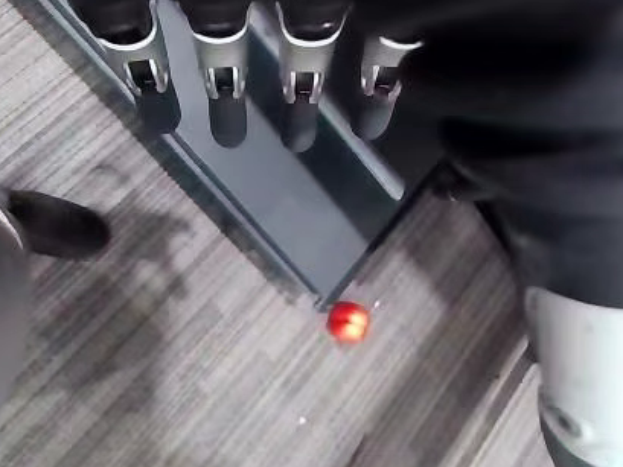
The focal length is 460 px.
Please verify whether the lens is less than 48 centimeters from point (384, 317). No.
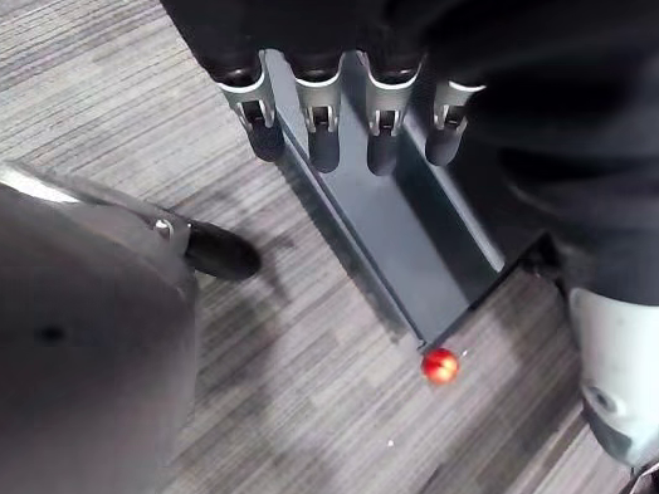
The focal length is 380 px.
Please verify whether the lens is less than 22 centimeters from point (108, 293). Yes.
